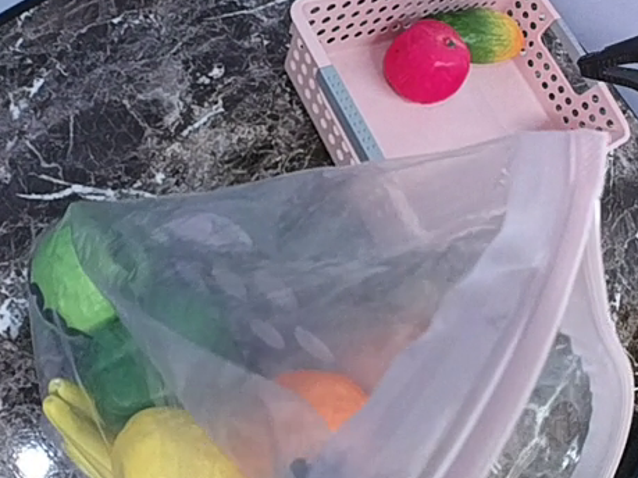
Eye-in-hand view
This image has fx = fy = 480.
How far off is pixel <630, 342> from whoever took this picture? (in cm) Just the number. 43.6
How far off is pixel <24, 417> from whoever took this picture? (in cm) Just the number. 27.6
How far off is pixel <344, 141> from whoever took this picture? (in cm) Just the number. 35.0
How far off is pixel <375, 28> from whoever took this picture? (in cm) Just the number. 41.1
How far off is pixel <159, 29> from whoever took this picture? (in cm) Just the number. 38.3
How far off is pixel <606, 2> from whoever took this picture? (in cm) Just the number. 53.6
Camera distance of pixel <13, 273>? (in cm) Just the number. 29.9
